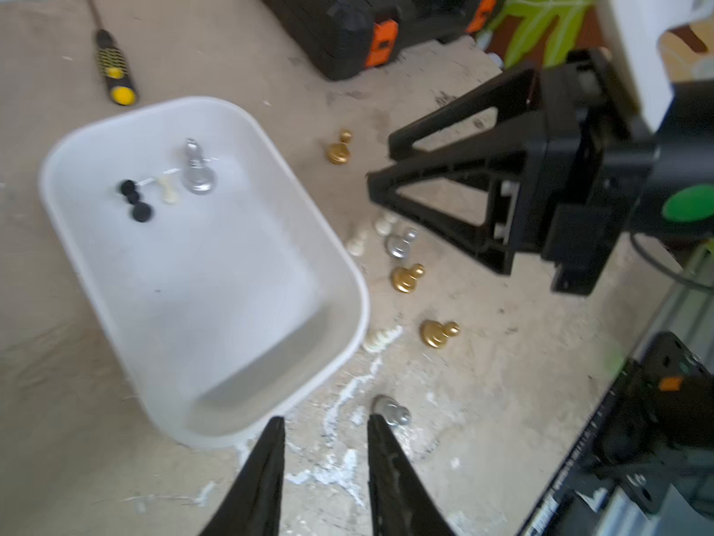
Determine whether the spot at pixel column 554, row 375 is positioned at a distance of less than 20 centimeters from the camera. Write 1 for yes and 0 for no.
0
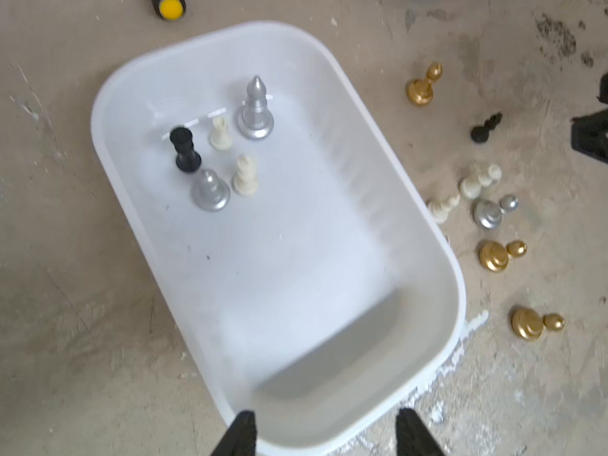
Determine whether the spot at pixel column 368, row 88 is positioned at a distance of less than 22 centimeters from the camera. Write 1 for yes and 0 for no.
0
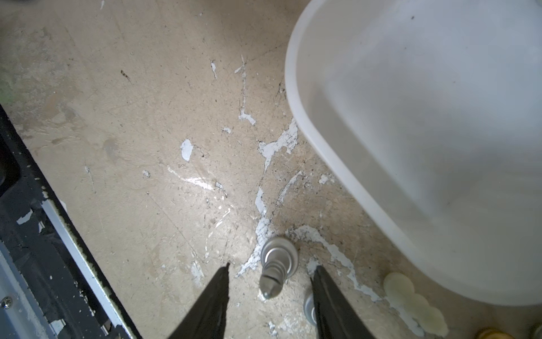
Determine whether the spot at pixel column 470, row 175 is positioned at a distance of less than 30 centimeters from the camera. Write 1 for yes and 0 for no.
1
